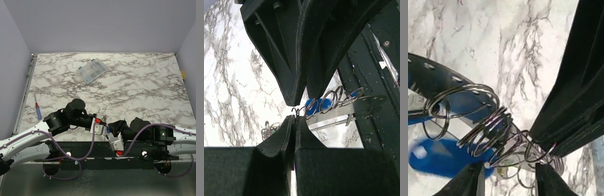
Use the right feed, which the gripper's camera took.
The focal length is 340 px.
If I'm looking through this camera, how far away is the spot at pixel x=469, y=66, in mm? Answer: It's about 366 mm away.
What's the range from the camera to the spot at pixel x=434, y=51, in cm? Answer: 33.6 cm from the camera.
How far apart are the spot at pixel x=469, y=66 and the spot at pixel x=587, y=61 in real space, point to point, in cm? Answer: Approximately 23.4 cm.
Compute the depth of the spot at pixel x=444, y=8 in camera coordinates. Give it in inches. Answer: Looks like 13.6 in.
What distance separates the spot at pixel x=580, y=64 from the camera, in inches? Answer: It's 5.8 in away.
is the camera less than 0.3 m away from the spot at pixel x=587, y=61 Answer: Yes.
